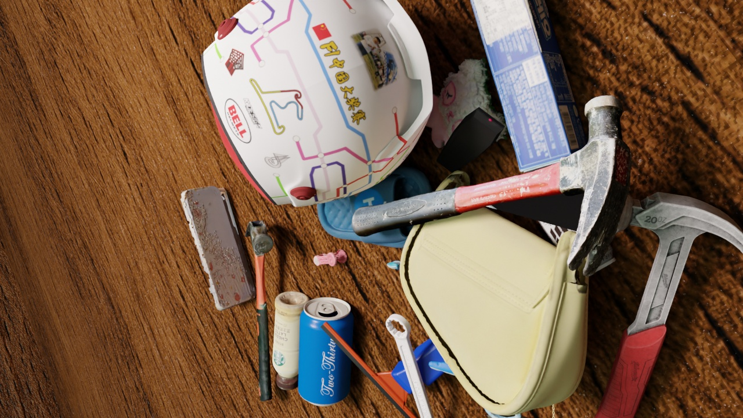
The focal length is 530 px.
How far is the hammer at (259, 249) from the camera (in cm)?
89.6
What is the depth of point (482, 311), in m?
0.504
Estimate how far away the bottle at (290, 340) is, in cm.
87.3
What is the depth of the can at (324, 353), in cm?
79.5
